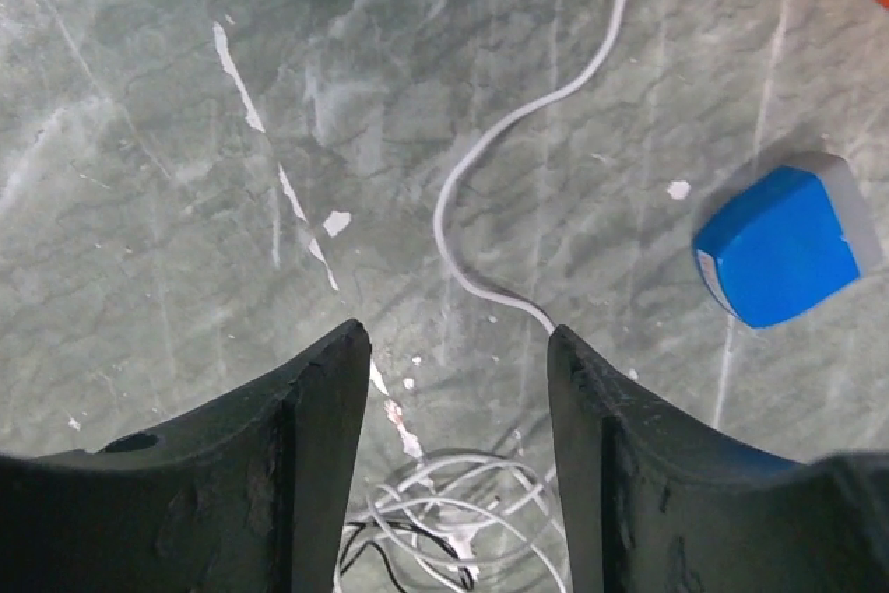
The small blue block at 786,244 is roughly 2.2 in across.
